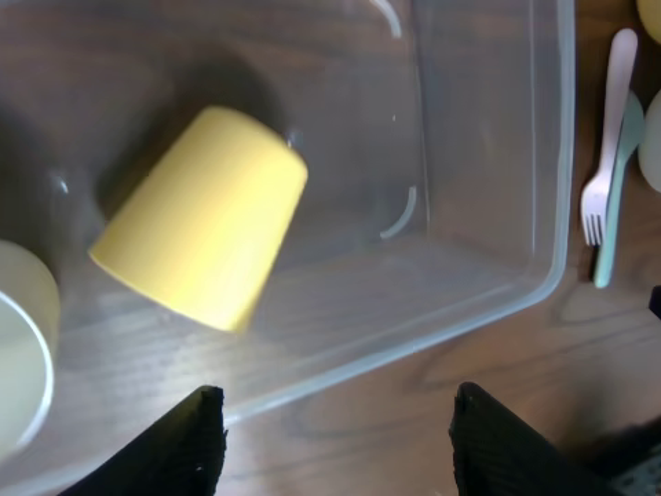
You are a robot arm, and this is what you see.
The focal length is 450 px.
Operator: How far must the end effector travel sideways and vertically to aim directly at the container located at (44,91)? Give it in m.
Robot: Left: 0.13 m, up: 0.05 m
Operator: Robot self-check: advance 0.07 m in gripper direction; still short of the yellow cup located at (189,243)? Reply YES or NO.
Robot: YES
Operator: How do I reposition the tool tip sideways and up or down so it's aimed at the white fork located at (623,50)? Give it in m.
Robot: Right: 0.22 m, up: 0.06 m
